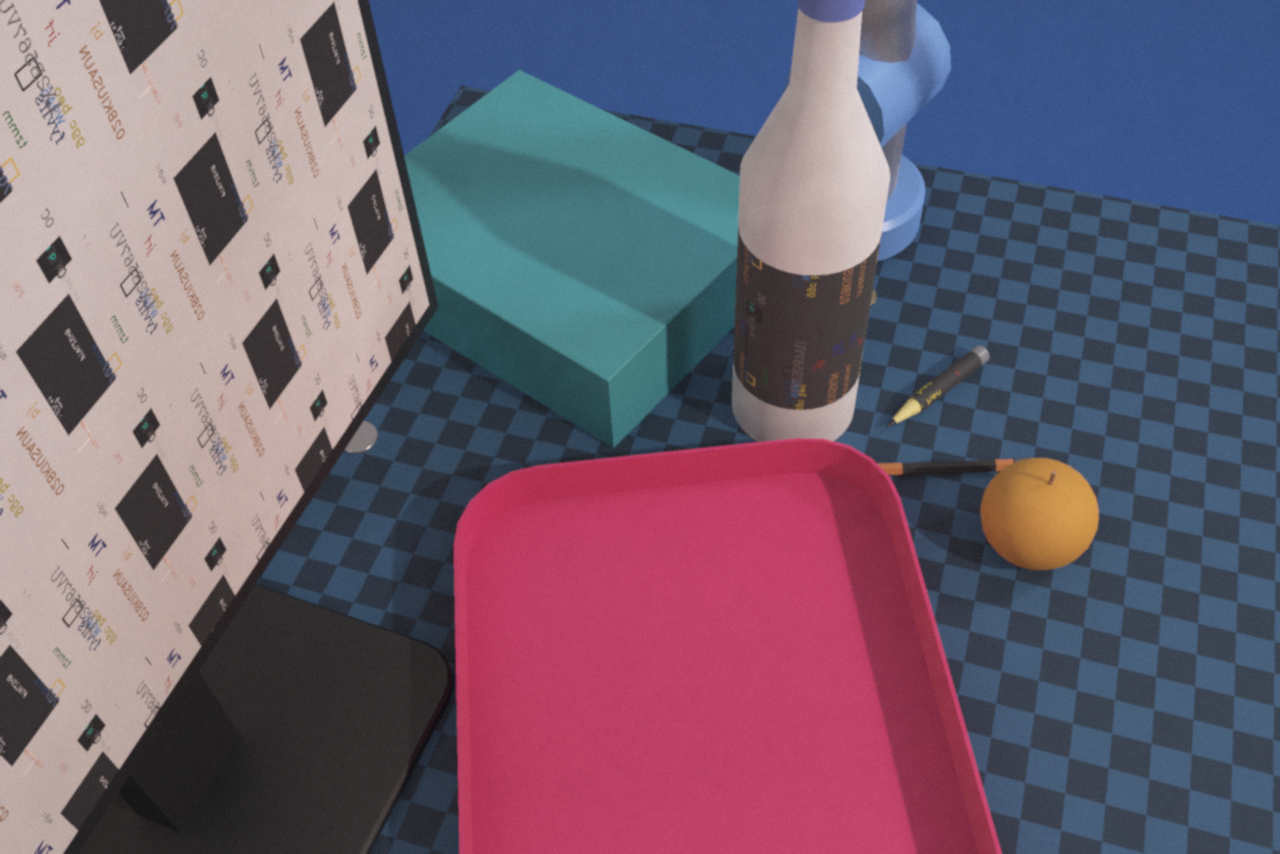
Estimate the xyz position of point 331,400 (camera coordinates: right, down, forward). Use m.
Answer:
(-0.153, -0.013, 0.633)

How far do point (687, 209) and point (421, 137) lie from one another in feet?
5.392

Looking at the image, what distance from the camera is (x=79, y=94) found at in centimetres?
41.7

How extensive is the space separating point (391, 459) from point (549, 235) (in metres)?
0.172

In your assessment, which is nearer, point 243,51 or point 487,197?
point 243,51

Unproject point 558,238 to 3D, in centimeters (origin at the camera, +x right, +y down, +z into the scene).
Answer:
(-5.1, -11.9, 80.1)

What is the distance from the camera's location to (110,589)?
0.504 meters

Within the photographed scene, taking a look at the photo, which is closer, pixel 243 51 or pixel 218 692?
pixel 243 51

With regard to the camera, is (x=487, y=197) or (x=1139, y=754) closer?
(x=1139, y=754)

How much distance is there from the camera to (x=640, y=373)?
0.756 meters

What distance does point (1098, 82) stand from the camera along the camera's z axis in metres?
2.382

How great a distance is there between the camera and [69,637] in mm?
488

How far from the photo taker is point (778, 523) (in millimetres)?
736

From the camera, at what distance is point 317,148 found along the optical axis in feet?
1.836

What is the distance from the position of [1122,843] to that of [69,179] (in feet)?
1.793

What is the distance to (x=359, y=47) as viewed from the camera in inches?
22.43

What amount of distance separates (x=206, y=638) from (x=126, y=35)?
0.908ft
